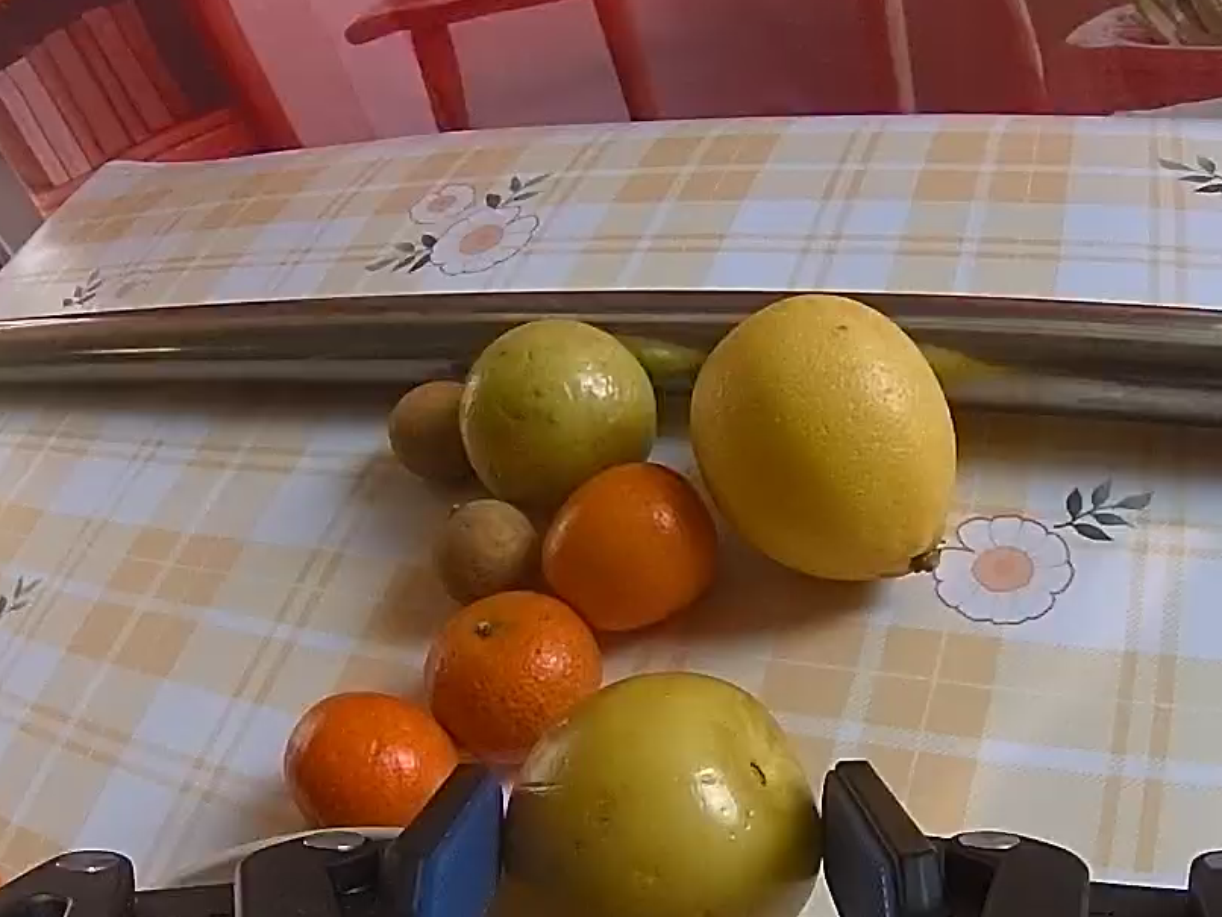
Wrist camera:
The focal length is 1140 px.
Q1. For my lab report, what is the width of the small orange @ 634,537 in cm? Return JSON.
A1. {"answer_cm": 4}

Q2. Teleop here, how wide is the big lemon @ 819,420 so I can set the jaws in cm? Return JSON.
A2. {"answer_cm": 5}

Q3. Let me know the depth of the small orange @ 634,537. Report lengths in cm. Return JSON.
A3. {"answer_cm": 24}

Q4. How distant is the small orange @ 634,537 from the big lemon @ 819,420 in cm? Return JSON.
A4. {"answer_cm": 5}

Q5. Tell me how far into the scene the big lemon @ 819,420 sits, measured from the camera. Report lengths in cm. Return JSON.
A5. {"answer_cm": 22}

